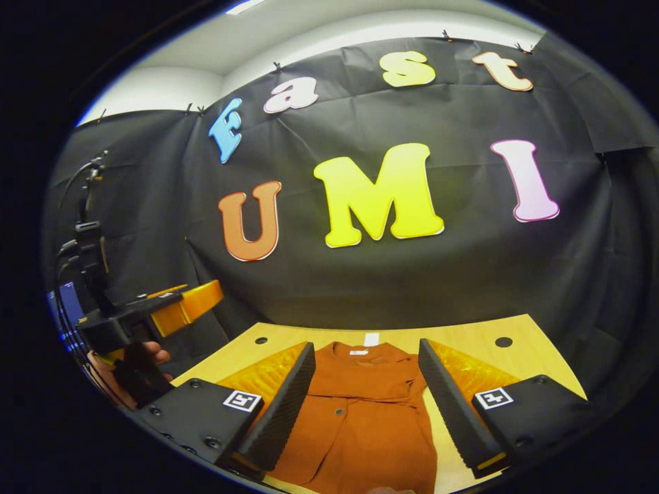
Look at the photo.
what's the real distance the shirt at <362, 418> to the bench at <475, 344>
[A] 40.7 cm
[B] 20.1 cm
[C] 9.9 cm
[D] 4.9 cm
A
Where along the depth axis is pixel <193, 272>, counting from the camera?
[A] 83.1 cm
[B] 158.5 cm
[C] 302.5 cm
A
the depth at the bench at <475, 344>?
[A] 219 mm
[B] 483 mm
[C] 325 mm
B
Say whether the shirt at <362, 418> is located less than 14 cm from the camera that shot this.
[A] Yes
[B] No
B
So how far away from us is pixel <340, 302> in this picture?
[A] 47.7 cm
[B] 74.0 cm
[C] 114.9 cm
B
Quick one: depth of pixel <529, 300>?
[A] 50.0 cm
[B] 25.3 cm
A
